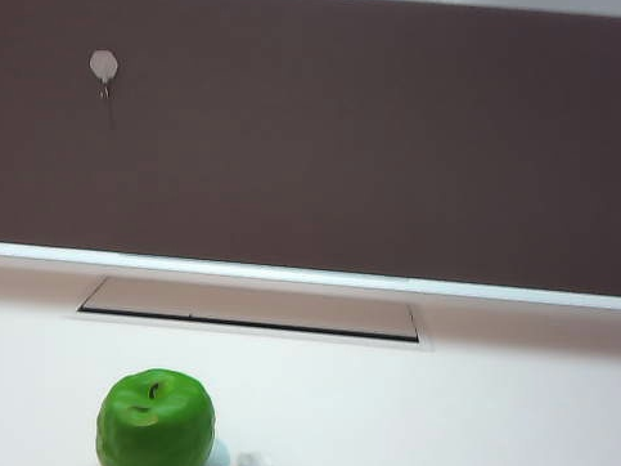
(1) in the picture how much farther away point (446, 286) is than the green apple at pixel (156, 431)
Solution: 39.9 centimeters
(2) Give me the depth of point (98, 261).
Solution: 76.3 centimeters
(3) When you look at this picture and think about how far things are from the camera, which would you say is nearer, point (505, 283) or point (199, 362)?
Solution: Point (199, 362)
